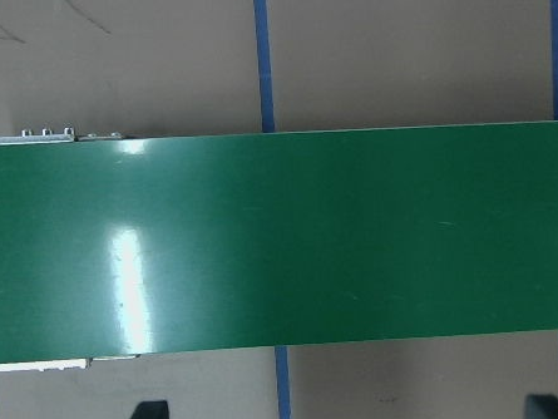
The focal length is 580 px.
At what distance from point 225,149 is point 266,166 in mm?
31

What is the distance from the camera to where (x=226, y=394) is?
48.4 cm

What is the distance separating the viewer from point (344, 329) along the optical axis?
40.9 cm

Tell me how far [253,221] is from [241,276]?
4.0cm

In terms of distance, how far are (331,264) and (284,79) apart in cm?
15.8

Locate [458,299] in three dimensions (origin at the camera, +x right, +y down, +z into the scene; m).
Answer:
(0.128, 0.064, 0.411)

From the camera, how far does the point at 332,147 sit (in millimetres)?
405

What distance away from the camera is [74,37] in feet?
1.516

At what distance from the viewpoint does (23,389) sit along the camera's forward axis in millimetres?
481

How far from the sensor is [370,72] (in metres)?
0.467

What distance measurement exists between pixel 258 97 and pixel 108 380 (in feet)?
0.858

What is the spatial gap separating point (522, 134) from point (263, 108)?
0.648 ft

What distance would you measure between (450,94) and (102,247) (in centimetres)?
29.6

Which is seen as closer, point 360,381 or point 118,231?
point 118,231

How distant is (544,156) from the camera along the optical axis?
409 millimetres

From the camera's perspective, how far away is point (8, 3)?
18.09 inches

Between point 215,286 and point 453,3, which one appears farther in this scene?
point 453,3

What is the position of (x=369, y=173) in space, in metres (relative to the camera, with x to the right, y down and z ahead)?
(0.064, -0.025, 0.407)

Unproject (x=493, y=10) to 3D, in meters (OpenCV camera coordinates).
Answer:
(0.175, -0.163, 0.465)

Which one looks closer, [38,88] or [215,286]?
[215,286]

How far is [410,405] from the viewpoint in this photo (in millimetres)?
487
